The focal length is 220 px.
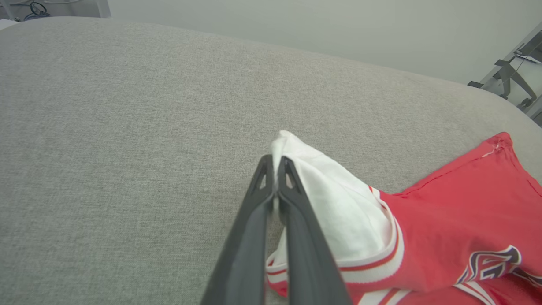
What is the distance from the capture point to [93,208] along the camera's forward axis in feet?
0.48

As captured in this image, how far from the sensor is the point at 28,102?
0.19 meters

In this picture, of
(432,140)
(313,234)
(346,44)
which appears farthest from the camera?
(346,44)

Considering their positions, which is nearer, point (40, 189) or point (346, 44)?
point (40, 189)

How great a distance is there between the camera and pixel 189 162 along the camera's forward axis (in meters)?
0.18

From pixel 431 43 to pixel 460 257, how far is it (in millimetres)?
681

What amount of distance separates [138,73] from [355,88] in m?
0.29

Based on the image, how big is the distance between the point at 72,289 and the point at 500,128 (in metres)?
0.60

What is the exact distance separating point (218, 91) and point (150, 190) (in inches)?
5.25

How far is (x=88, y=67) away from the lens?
230mm

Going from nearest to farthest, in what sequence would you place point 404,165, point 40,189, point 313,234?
point 313,234 < point 40,189 < point 404,165

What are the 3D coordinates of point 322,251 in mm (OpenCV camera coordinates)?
(15, 28, 62)

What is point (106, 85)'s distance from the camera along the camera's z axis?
21.6 centimetres

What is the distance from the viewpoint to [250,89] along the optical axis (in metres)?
0.26

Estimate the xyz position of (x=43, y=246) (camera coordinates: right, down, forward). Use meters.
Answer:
(-0.146, 0.061, 0.129)

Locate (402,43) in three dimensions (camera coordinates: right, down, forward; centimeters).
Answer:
(38.1, -31.7, 61.1)

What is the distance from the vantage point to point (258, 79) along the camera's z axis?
0.28 meters

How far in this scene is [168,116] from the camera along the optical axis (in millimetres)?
208

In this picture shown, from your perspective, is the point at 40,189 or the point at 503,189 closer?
the point at 40,189

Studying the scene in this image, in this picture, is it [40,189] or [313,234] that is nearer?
[313,234]

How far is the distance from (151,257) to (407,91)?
41.7 centimetres

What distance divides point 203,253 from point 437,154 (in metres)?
0.29

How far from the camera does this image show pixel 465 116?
0.36 m
